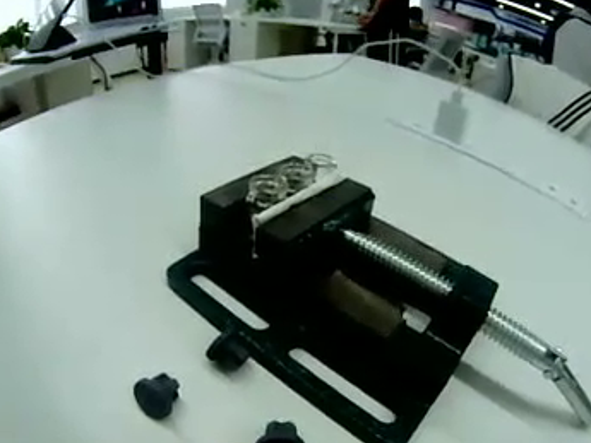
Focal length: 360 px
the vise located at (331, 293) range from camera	6.4 in
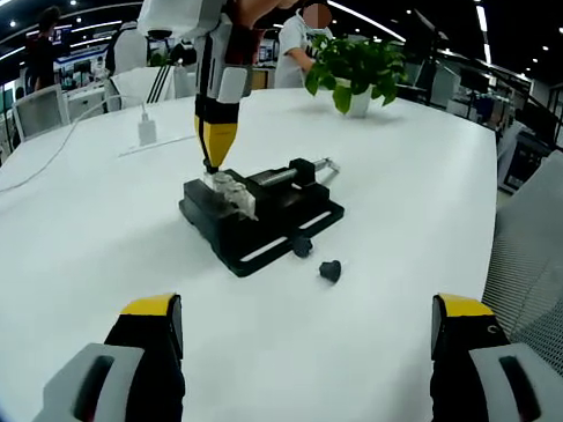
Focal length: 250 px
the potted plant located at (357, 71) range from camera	25.1 in
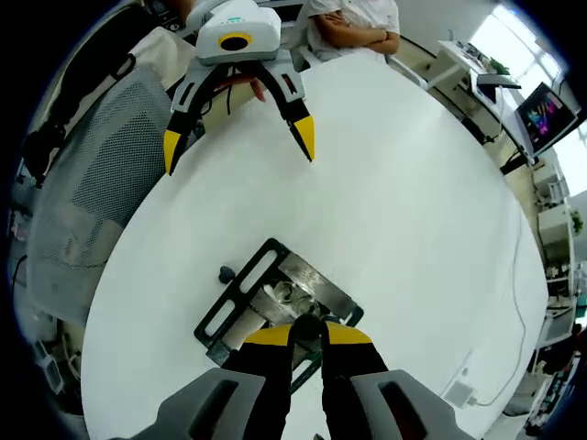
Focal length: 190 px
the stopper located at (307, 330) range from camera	4.6 in
